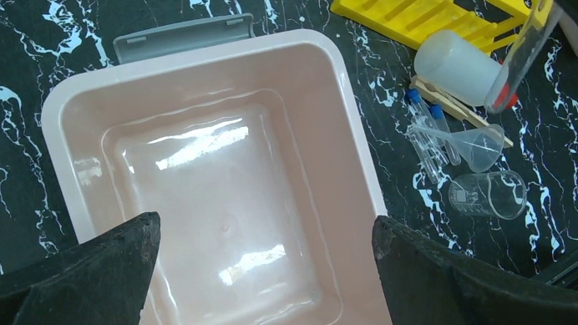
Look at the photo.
Operator: From fingertips to the yellow rack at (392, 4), what's the distance (inches)?
Robot: 15.6 inches.
Operator: The white bottle right of the gripper?
Robot: Yes.
Operator: I want to know how far the white bottle is from the camera. (in inches)
Robot: 16.2 inches.
